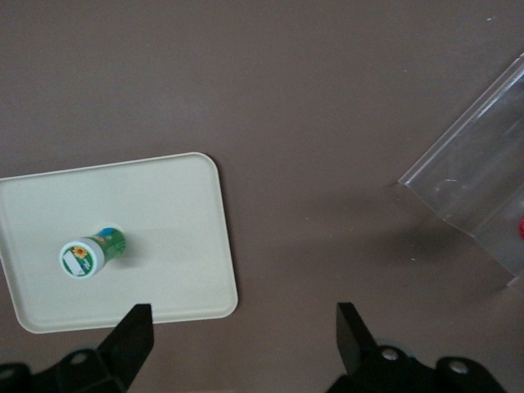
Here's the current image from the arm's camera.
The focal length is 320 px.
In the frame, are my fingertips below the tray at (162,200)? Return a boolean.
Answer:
true
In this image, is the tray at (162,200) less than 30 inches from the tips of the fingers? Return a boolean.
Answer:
true
